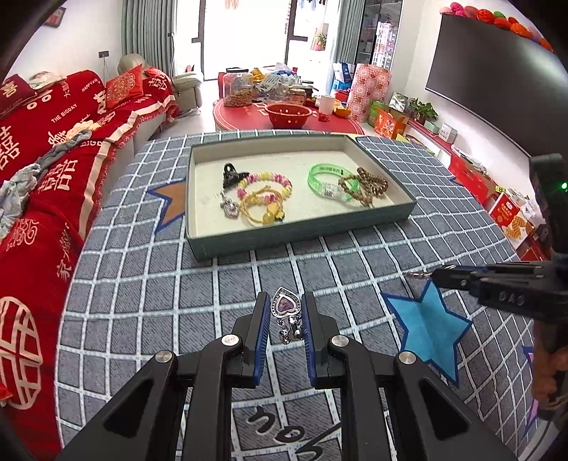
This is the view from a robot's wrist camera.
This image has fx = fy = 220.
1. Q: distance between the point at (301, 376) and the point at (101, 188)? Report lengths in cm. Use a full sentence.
The point at (301, 376) and the point at (101, 188) sit about 105.5 cm from each other.
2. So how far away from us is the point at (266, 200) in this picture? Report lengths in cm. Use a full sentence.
Along the camera's viewing axis, the point at (266, 200) is 26.6 cm out.
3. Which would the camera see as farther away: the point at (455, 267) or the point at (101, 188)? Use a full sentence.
Of the point at (455, 267) and the point at (101, 188), the one sitting further away is the point at (101, 188).
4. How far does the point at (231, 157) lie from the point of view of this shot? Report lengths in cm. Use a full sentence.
The camera depth at the point at (231, 157) is 34.2 cm.
